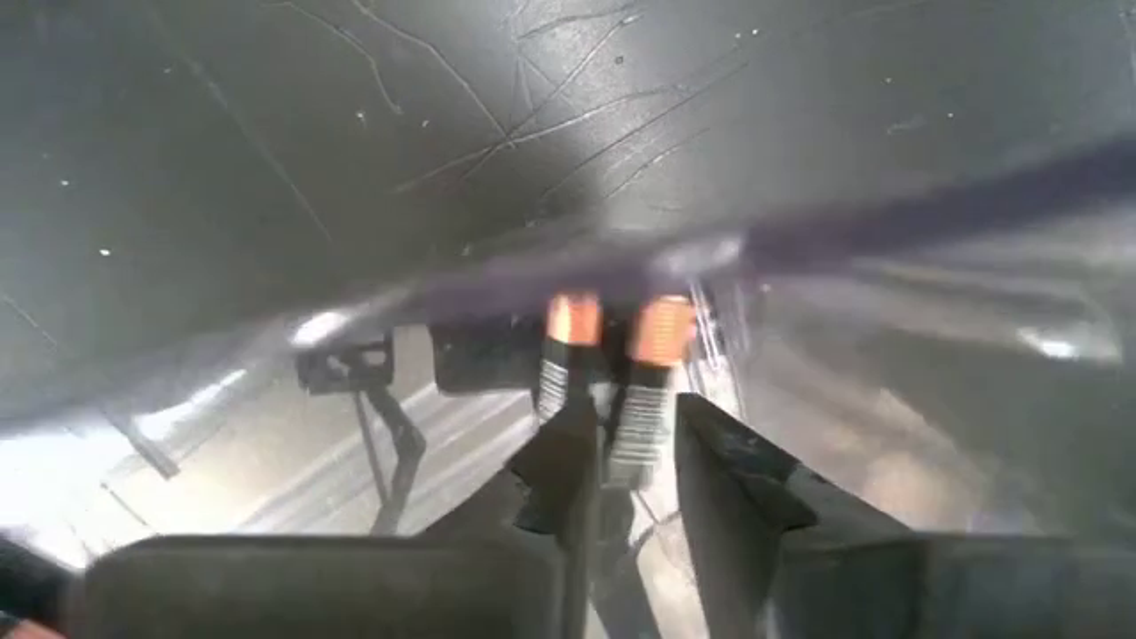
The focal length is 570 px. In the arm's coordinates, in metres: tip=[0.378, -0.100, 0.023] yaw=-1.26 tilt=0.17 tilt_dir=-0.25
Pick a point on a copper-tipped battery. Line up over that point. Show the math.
Copper-tipped battery: at (664, 327)
Going straight down, the gripper lands at: (614, 381)
Offset right in the image ≈ 0.012 m
Offset up in the image ≈ 0.011 m
Image right, in the arm's axes = (cos(yaw), sin(yaw)) = (cos(-1.26), sin(-1.26)) = (0.306, -0.952)
Image up, in the arm's axes = (-sin(yaw), cos(yaw)) = (0.952, 0.306)
Move = offset right × image right + offset up × image up = 0.012 × (0.306, -0.952) + 0.011 × (0.952, 0.306) = (0.014, -0.008) m
Goal = tip + move = (0.378, -0.100) + (0.014, -0.008) = (0.392, -0.108) m
Distance to move = √(0.014² + (-0.008)²) = 0.016 m
Lined up to begin with (within 0.02 m)? 0.016 < 0.02, so yes
